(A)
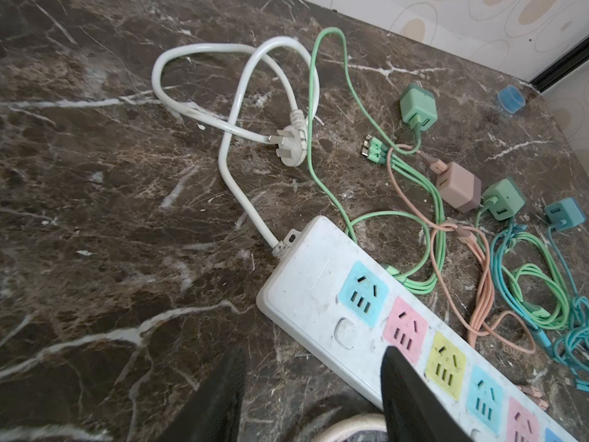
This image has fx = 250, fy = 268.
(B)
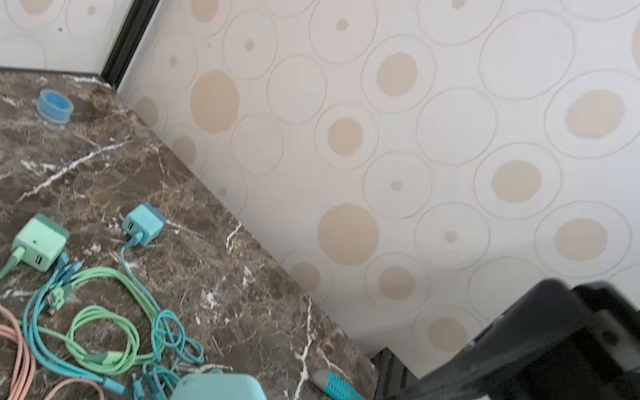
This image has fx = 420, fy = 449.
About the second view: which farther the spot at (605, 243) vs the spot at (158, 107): the spot at (158, 107)
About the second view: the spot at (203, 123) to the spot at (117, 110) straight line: 166mm
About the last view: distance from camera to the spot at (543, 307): 197mm
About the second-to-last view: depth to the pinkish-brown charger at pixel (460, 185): 272mm
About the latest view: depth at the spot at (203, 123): 789mm
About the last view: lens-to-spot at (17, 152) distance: 448mm
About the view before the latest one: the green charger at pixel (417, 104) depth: 299mm
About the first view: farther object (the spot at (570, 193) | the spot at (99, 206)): the spot at (570, 193)
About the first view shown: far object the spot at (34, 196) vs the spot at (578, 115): the spot at (578, 115)
